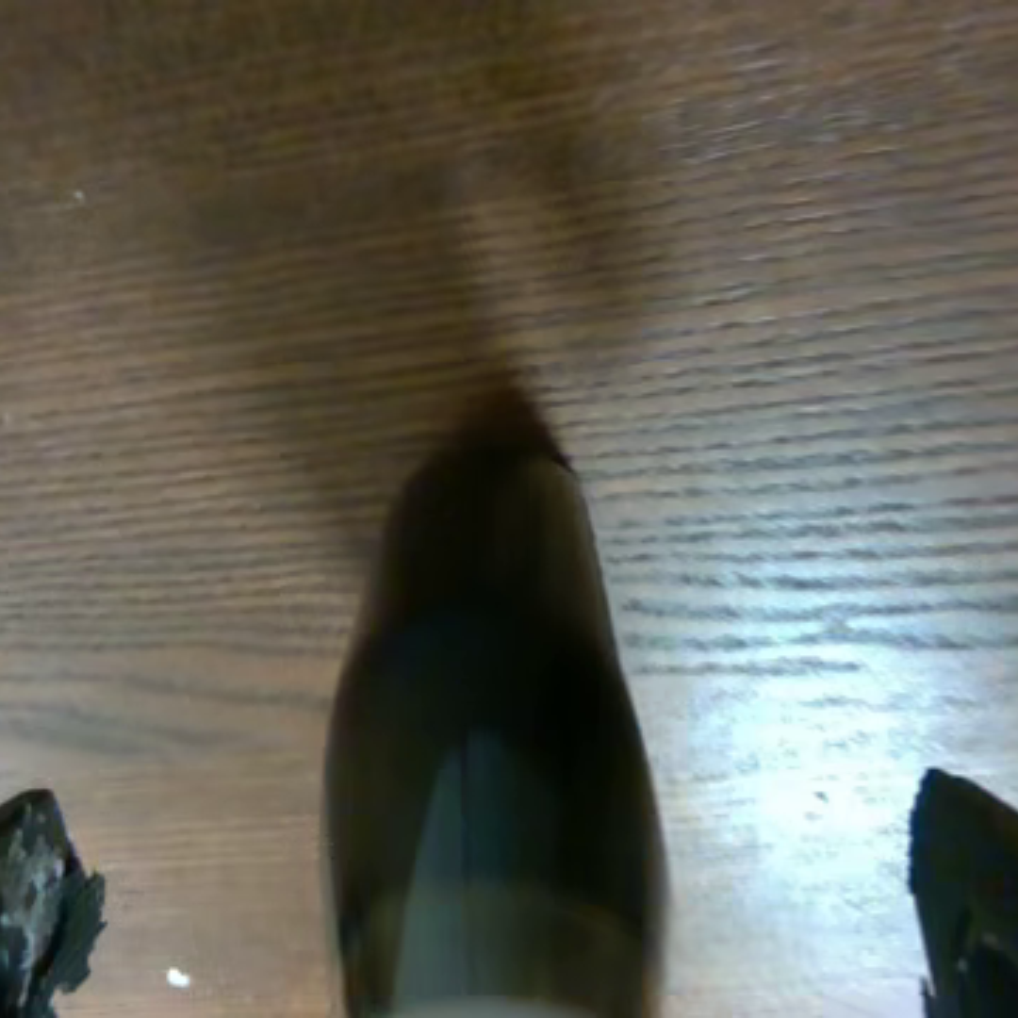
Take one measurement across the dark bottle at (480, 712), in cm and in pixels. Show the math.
Physical span: about 2.9 cm
Edge pixels: (335, 712), (632, 712)
Span in the image = 632 - 335 = 297 px
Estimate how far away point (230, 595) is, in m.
0.157
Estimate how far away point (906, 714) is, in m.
0.160
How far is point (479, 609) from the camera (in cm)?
9.3
